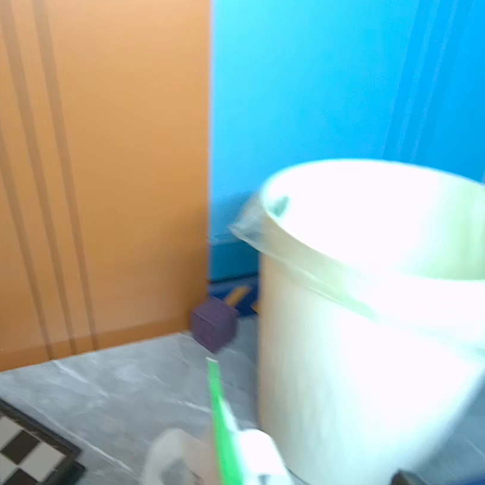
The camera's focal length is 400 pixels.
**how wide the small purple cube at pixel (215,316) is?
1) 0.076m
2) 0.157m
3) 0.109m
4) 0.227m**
1

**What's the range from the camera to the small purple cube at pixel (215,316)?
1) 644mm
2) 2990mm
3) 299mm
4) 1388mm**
1

